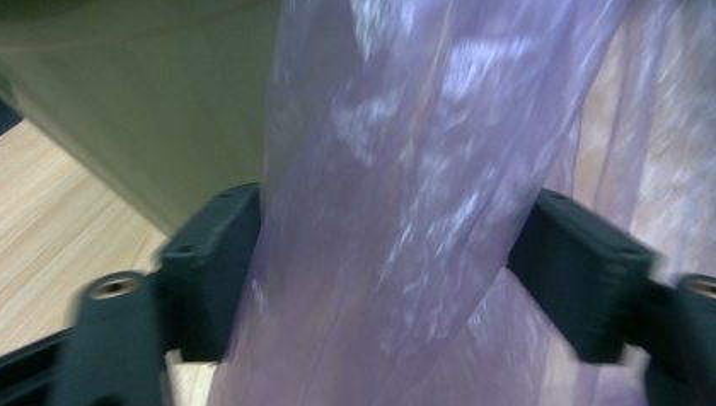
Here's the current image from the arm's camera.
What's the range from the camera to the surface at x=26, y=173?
0.329 meters.
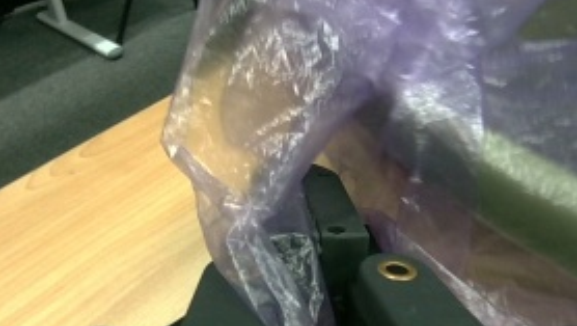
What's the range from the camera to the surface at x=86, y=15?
1.880 meters.
